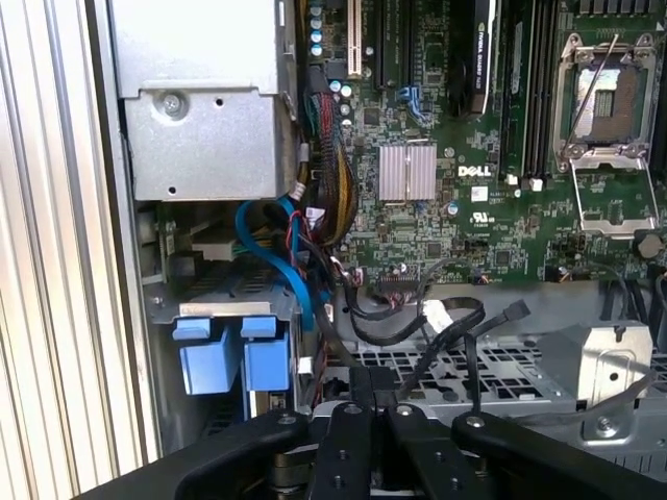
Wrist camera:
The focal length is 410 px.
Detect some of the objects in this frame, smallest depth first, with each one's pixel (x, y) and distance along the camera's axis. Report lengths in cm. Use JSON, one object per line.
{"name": "silver metal power supply", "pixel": [207, 88], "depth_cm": 17.0}
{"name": "multicolored wire bundle", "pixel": [339, 194], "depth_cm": 24.6}
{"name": "black memory slot", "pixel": [514, 19], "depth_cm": 29.0}
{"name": "black memory slot", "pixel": [545, 15], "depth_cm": 29.2}
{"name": "black memory slot", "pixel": [409, 15], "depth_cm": 29.6}
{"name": "black memory slot", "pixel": [381, 74], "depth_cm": 30.2}
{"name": "silver heatsink", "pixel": [406, 173], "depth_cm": 31.5}
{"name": "metal CPU socket", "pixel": [613, 111], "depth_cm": 31.6}
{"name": "silver metal bracket", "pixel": [591, 159], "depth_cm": 31.6}
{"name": "green motherboard", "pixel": [551, 180], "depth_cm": 32.2}

